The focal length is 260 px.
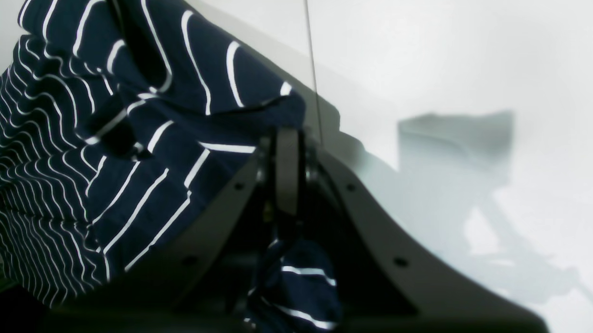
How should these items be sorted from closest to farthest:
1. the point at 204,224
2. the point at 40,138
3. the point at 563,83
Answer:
1. the point at 204,224
2. the point at 563,83
3. the point at 40,138

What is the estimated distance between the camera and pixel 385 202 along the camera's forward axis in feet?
0.460

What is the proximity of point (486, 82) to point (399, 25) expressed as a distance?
0.144 feet

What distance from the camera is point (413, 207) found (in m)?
0.135

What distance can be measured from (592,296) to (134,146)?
10.59 inches

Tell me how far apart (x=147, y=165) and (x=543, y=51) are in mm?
222

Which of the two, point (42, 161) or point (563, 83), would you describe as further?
point (42, 161)

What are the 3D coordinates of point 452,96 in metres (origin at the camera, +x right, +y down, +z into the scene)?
(0.068, -0.030, 0.114)

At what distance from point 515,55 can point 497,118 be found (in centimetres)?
2.5

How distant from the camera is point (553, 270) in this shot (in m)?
0.118

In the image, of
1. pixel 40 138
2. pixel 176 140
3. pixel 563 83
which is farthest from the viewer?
pixel 40 138

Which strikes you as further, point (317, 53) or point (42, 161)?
point (42, 161)

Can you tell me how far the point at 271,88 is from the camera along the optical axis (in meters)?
0.128

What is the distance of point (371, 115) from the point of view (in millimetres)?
130

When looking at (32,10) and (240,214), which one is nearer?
(240,214)

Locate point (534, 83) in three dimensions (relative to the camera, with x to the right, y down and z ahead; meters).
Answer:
(0.093, -0.033, 0.102)

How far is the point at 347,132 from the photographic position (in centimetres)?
13.8

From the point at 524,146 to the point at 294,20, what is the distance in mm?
118

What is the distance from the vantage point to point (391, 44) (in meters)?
0.118

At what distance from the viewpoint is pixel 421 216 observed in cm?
13.5

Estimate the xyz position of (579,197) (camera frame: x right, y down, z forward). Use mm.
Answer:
(116, 13, 107)

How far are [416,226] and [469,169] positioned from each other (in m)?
0.039

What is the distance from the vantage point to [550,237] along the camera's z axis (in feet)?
0.377
